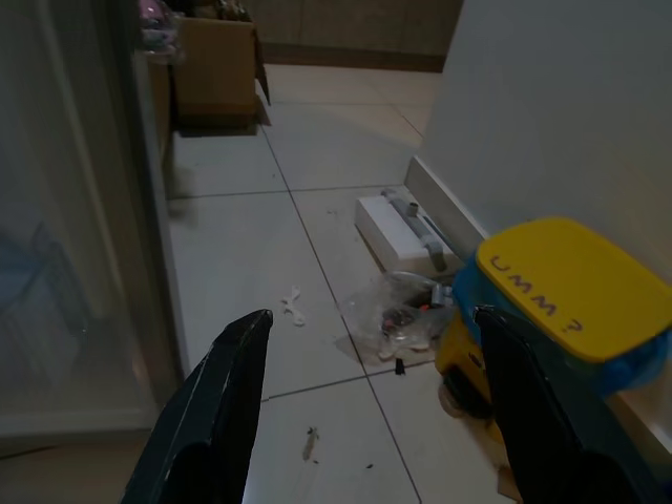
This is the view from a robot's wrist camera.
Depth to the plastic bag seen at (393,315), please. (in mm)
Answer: The camera is 905 millimeters from the plastic bag seen at (393,315).
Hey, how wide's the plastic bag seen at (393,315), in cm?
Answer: 22.6 centimeters wide.
